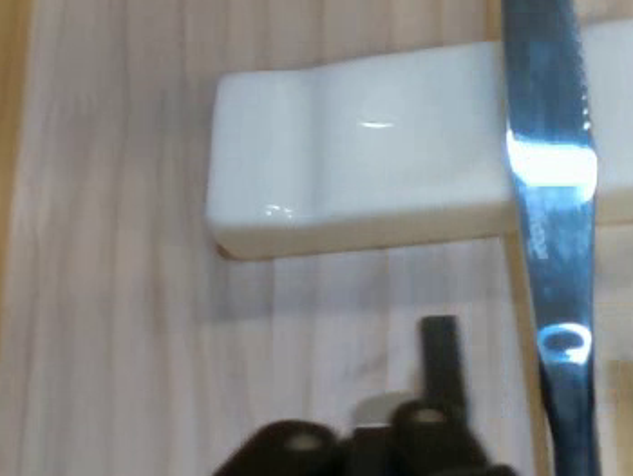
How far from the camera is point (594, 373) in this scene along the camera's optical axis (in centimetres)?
23.5

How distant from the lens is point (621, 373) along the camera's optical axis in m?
0.235

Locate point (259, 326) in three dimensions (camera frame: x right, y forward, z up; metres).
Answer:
(-0.013, 0.261, -0.021)

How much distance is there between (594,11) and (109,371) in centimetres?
14.5

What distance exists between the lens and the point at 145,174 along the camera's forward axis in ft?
0.917

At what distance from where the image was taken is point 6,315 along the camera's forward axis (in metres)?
0.279

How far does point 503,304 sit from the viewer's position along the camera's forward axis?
0.246 metres

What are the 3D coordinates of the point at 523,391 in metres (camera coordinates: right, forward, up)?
(0.045, 0.240, -0.034)

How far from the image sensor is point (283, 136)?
0.251 meters

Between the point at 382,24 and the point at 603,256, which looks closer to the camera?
the point at 603,256

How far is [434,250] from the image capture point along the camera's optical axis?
0.830ft

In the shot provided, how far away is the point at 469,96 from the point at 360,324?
0.058m

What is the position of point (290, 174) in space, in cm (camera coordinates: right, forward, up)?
(-0.6, 24.7, 1.4)

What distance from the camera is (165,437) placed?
26.0 centimetres

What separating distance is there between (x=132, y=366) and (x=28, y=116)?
0.248 feet

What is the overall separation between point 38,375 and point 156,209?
1.94 inches

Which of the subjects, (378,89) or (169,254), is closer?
(378,89)

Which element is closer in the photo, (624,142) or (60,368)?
(624,142)

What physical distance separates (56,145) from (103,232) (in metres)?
0.029

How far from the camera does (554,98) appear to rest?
0.233 m

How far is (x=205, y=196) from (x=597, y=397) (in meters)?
0.105

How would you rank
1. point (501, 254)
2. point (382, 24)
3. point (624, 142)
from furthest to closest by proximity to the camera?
1. point (382, 24)
2. point (501, 254)
3. point (624, 142)

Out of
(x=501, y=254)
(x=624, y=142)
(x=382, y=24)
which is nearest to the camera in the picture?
(x=624, y=142)
